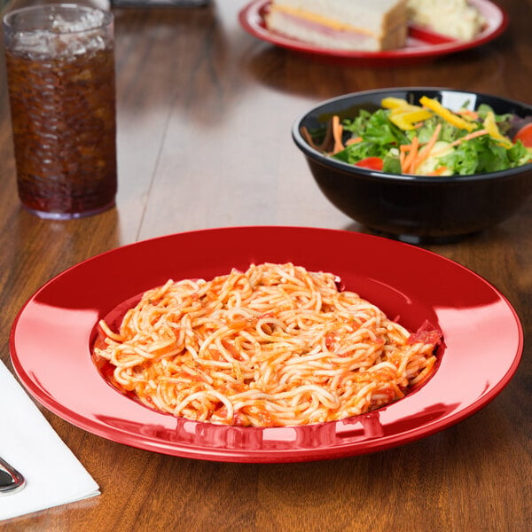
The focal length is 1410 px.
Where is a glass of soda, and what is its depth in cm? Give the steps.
Pixel: (63, 108)
Opposite edges: (56, 5), (70, 216)
Apparent size = sqrt((70 - 56)**2 + (216 - 5)**2) = 211 px
Real size ~ 15.0 cm
Distance = focal length * real size / apparent size = 1410 * 15.0 / 211 = 100.2 cm
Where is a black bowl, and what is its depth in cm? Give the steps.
Pixel: (416, 193)
Opposite edges: (297, 145), (524, 200)
Apparent size = sqrt((524 - 297)**2 + (200 - 145)**2) = 234 px
Real size ~ 15.8 cm
Distance = focal length * real size / apparent size = 1410 * 15.8 / 234 = 95.2 cm
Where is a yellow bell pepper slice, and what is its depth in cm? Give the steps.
Pixel: (446, 113)
Opposite edges: (420, 97), (472, 129)
Apparent size = sqrt((472 - 420)**2 + (129 - 97)**2) = 61 px
Real size ~ 4.4 cm
Distance = focal length * real size / apparent size = 1410 * 4.4 / 61 = 101.7 cm
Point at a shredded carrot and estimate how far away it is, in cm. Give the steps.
Pixel: (426, 149)
Opposite edges: (411, 171), (441, 124)
Apparent size = sqrt((441 - 411)**2 + (171 - 124)**2) = 56 px
Real size ~ 3.9 cm
Distance = focal length * real size / apparent size = 1410 * 3.9 / 56 = 98.2 cm
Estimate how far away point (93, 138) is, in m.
1.009
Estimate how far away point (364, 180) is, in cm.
94.9
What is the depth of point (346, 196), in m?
0.972
